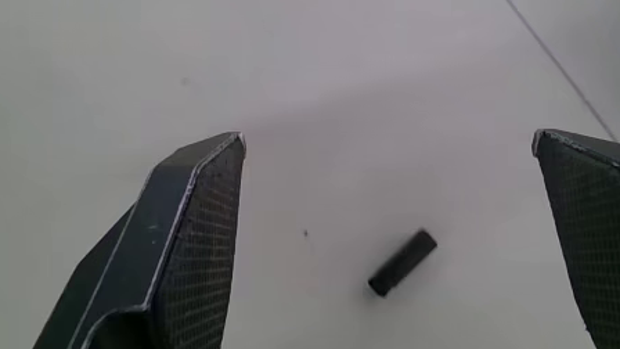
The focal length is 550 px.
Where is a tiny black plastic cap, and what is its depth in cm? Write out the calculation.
Position in the image: (402, 261)
Edges: (374, 291), (430, 235)
Size in the image = sqrt((430 - 374)**2 + (291 - 235)**2) = 79 px
Physical size ~ 2.9 cm
Distance = focal length * physical size / size in the image = 550 * 2.9 / 79 = 20.2 cm
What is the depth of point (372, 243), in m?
0.198
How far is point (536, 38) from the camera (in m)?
0.293
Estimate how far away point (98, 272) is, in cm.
6.2
